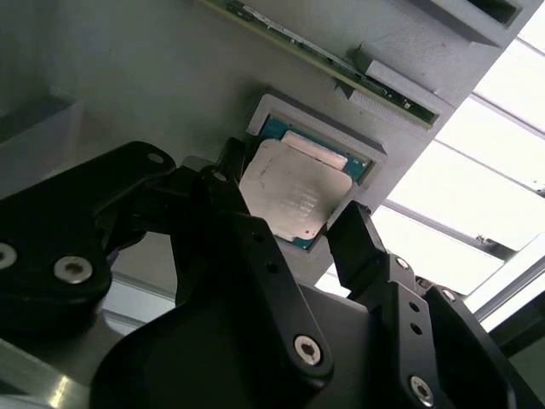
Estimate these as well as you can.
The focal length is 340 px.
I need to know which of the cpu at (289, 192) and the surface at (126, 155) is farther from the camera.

The cpu at (289, 192)

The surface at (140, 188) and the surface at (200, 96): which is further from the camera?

The surface at (200, 96)

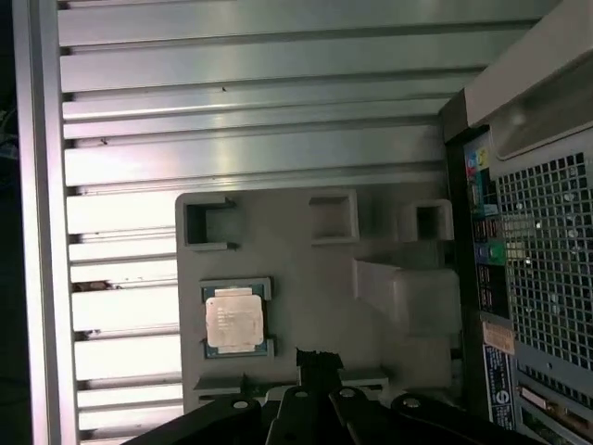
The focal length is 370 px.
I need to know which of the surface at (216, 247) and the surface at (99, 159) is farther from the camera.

The surface at (99, 159)

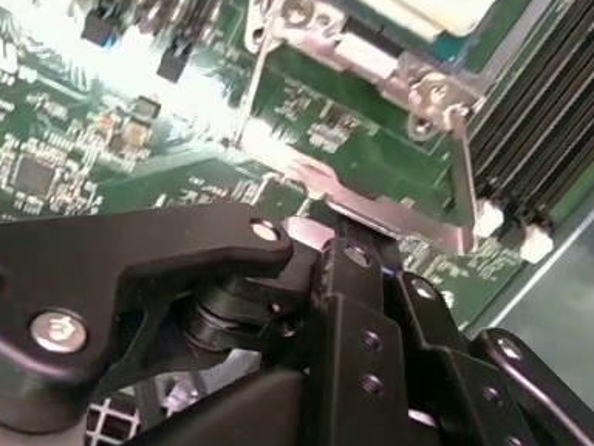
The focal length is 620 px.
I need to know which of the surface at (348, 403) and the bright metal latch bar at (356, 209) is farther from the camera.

The bright metal latch bar at (356, 209)

